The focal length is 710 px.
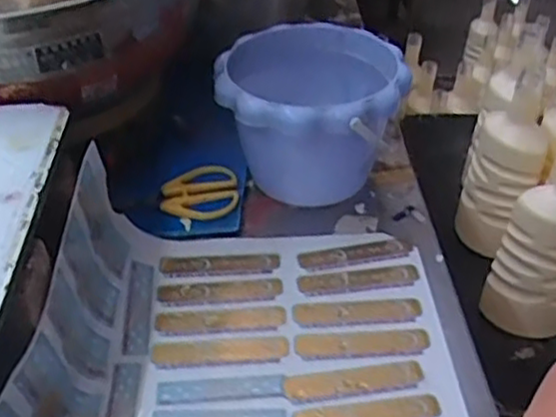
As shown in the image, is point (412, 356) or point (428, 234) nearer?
point (412, 356)

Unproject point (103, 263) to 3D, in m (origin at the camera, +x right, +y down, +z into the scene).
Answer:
(-0.126, 0.040, 0.515)

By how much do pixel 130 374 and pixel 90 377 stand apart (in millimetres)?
26

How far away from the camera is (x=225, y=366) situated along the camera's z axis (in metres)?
0.48

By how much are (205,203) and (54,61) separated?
0.17 metres

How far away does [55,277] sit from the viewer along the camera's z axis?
426 mm

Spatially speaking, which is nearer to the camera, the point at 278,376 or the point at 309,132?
the point at 278,376

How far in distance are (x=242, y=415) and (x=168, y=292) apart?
0.408ft

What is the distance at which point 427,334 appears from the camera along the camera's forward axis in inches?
19.63

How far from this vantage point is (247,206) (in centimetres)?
60.5

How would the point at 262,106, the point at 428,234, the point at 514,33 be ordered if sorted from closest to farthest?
the point at 262,106, the point at 428,234, the point at 514,33

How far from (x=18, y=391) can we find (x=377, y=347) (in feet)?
0.77

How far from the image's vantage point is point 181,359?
1.602 ft

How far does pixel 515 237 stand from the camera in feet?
2.52

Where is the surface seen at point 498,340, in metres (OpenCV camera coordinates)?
(0.261, 0.156, 0.834)

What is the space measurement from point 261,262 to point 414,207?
0.15 meters

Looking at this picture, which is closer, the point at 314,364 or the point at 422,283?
the point at 314,364

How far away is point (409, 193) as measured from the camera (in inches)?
24.72

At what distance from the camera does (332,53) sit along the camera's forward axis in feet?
2.10

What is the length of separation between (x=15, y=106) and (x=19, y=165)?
6.8 centimetres

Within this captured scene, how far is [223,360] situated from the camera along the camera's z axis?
488mm

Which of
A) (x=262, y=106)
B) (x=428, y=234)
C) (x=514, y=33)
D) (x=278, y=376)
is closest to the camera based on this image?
(x=278, y=376)

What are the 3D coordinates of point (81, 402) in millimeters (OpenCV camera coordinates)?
(-126, 125, 460)
